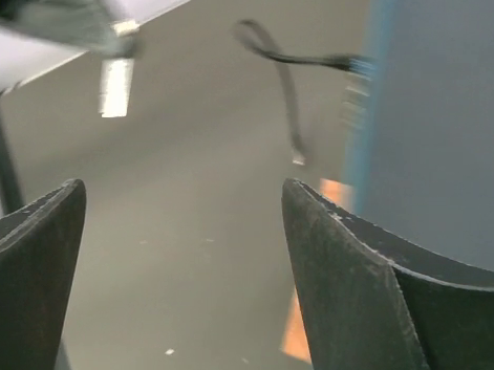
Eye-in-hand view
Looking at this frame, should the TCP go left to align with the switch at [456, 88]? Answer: no
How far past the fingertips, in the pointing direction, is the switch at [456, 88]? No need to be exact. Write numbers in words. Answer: four inches
